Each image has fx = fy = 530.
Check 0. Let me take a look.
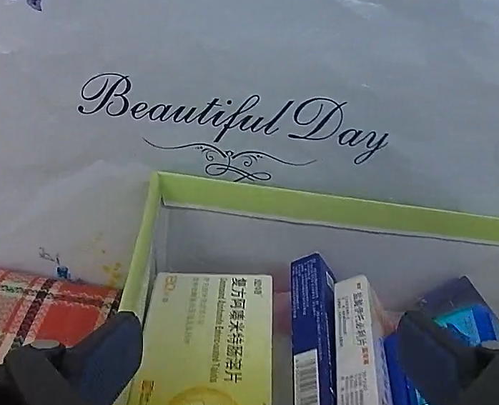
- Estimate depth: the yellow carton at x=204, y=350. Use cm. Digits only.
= 25.3
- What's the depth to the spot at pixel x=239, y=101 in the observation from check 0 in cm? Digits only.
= 28.2
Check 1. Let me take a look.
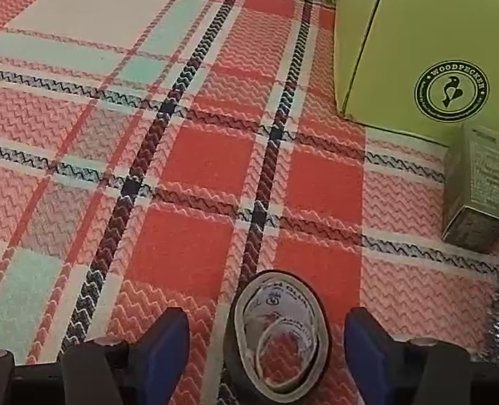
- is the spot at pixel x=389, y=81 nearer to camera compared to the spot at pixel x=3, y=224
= no
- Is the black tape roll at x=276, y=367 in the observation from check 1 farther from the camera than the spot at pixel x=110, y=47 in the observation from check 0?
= no
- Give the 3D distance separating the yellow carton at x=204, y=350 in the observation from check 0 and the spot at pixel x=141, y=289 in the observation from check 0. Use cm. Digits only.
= 4.5
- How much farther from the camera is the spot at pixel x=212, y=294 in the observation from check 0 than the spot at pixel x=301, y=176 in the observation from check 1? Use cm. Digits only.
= 6.1
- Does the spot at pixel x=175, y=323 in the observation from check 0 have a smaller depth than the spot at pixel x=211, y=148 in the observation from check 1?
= no
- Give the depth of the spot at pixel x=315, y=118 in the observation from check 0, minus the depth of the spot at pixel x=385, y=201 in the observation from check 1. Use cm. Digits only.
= 6.5
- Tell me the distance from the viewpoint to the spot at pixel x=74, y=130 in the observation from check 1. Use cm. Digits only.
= 21.7
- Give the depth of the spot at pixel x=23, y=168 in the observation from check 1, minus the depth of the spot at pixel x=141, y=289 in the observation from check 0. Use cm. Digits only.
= -3.9
